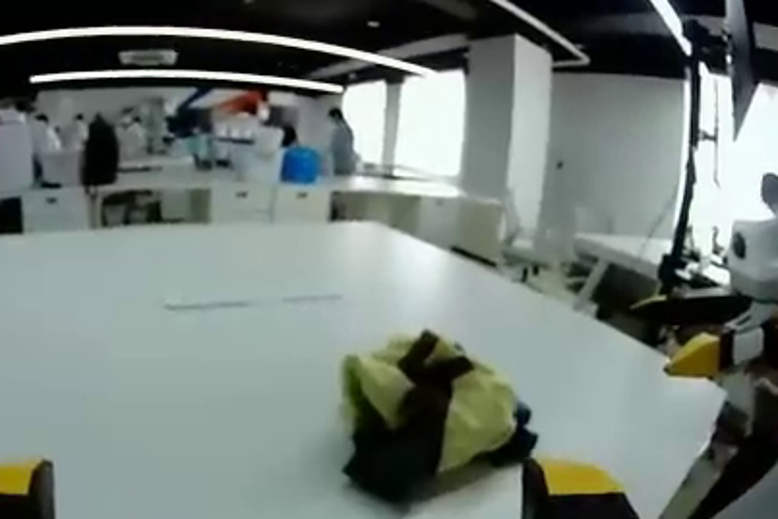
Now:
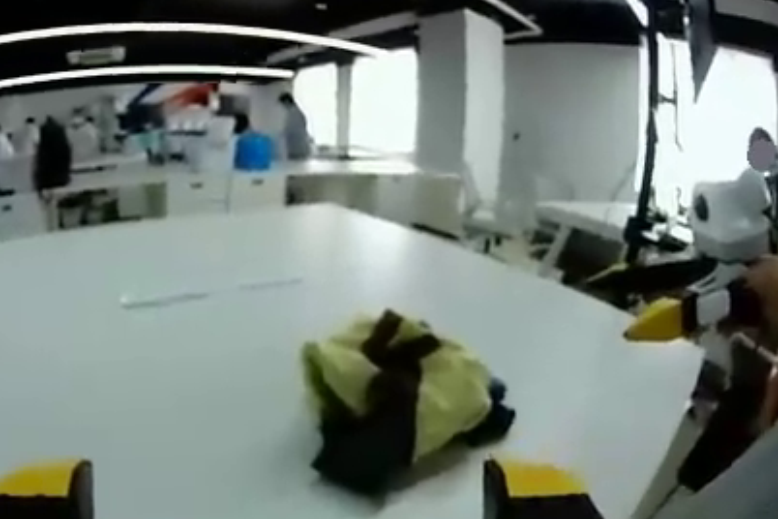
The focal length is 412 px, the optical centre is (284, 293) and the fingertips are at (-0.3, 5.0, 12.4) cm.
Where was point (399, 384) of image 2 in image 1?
[432, 401]
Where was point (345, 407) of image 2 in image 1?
[379, 419]
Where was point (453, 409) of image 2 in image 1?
[481, 428]
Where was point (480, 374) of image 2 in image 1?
[508, 398]
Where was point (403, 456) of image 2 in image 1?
[429, 469]
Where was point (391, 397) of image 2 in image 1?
[423, 413]
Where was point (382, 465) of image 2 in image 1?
[408, 476]
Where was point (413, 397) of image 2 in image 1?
[442, 414]
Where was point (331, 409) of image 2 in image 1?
[366, 419]
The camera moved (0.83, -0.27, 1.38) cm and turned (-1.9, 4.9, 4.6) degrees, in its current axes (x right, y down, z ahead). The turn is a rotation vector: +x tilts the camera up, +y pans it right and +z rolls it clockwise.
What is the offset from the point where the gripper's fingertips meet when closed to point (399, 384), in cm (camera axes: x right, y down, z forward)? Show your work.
In image 1: (432, 401)
Lens distortion: too large to triangulate
Depth ≈ 28.8 cm
Right of the camera ≈ 8.4 cm
Down from the camera ≈ 6.7 cm
From the fingertips = (right, down, depth) − fingertips = (8.4, 6.7, 28.8) − (-0.3, 5.0, 12.4) = (8.7, 1.7, 16.4) cm
If I closed now, would that point be between the fingertips? no
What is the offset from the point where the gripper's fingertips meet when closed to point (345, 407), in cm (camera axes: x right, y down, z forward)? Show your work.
In image 1: (379, 419)
Lens distortion: too large to triangulate
Depth ≈ 29.2 cm
Right of the camera ≈ 4.5 cm
Down from the camera ≈ 8.4 cm
From the fingertips = (right, down, depth) − fingertips = (4.5, 8.4, 29.2) − (-0.3, 5.0, 12.4) = (4.8, 3.4, 16.8) cm
If I closed now, would that point be between the fingertips? no
